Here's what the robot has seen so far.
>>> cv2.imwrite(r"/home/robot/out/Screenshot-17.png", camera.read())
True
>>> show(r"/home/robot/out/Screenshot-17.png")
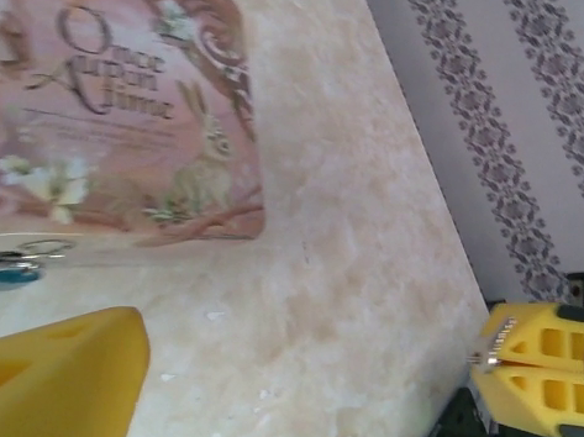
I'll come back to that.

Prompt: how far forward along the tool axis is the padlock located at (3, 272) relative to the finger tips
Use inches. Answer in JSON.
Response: {"result_in": 4.2}

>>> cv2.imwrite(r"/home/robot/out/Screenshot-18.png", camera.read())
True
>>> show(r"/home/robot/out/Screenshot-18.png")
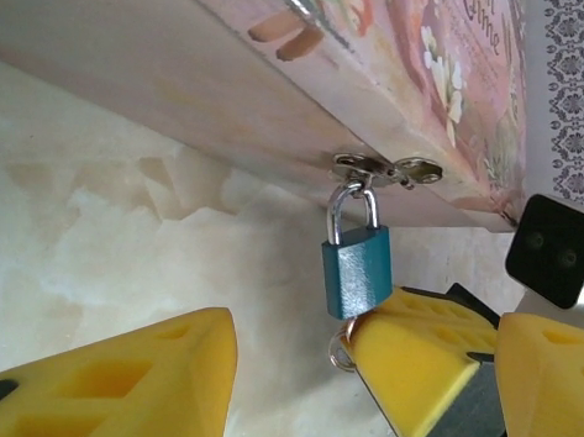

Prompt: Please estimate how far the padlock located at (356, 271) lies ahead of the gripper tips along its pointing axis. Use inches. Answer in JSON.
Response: {"result_in": 2.0}

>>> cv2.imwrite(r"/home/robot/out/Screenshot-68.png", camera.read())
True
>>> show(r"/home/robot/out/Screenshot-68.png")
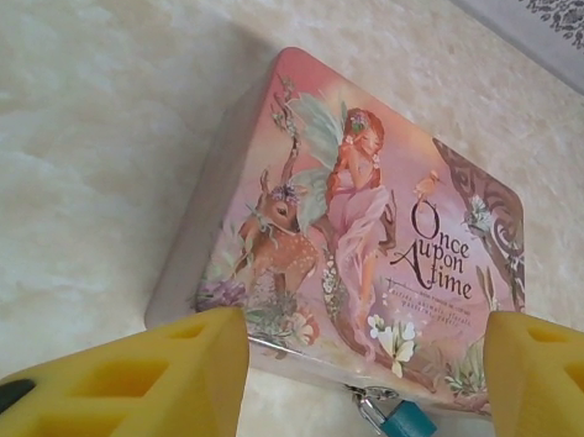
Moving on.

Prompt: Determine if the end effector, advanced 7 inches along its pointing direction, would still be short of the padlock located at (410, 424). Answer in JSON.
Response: {"result": false}

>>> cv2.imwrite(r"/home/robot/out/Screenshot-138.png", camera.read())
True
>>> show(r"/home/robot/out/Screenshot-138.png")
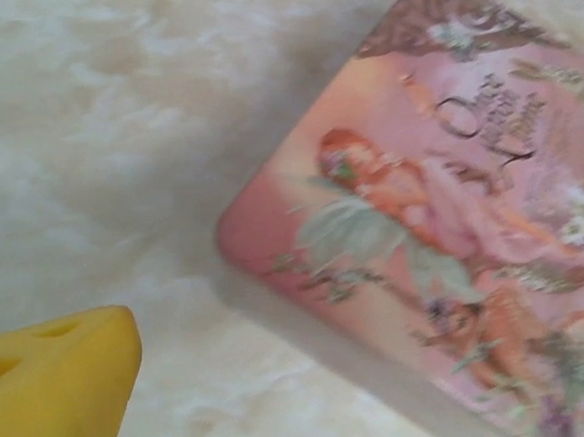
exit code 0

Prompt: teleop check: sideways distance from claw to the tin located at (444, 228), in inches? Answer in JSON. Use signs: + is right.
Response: {"right_in": 1.5}

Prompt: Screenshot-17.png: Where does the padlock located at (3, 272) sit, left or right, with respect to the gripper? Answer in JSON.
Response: {"result": "left"}

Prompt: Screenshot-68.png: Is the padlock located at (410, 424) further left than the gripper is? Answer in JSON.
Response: {"result": false}

